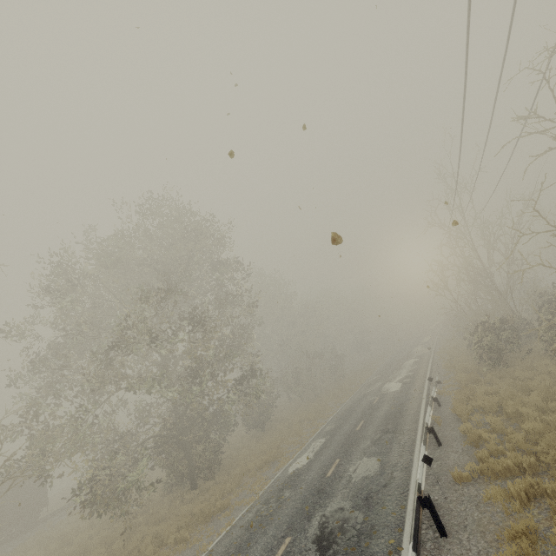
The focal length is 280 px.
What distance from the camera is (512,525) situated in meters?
6.07

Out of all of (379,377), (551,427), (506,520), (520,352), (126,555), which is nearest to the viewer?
(506,520)

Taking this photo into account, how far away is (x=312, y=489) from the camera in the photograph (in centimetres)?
1109

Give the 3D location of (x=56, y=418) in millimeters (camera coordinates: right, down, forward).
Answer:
(-11864, 7499, 14859)

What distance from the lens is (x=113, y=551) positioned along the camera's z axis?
1305 centimetres

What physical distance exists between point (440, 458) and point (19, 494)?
31.6 metres

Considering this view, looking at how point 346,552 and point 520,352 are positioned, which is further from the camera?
point 520,352

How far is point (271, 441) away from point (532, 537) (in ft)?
61.0

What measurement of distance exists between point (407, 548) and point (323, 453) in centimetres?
831

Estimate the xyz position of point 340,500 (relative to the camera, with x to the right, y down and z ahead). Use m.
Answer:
(2.13, 7.64, 9.53)

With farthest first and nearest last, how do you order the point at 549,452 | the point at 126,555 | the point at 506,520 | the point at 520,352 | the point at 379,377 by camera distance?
the point at 379,377, the point at 520,352, the point at 126,555, the point at 549,452, the point at 506,520

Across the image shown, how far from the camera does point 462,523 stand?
6938 millimetres

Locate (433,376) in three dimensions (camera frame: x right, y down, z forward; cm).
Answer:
(1250, 795, 2241)

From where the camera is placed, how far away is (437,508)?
25.5ft

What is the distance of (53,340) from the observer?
52.5 ft

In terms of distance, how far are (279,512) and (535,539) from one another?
308 inches

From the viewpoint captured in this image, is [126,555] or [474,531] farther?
[126,555]

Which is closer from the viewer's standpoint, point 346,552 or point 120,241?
point 346,552

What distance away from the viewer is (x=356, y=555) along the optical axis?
6.93m

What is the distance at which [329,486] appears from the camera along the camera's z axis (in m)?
10.8

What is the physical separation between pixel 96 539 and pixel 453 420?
20.1 meters

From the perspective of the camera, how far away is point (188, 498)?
15.9 meters
